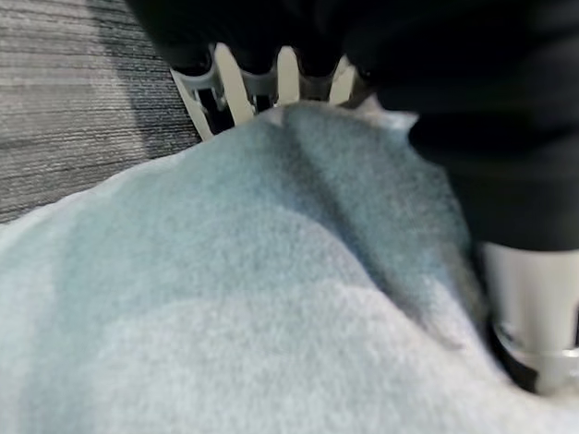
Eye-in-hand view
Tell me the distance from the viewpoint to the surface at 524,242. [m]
Roughly 0.062 m from the viewpoint.
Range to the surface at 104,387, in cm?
Around 7.9 cm.
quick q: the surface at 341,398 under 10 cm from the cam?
yes
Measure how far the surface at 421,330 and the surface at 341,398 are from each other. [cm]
approx 2.5 cm
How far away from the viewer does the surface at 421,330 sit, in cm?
Roughly 6.8 cm.
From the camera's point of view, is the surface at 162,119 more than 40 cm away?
yes
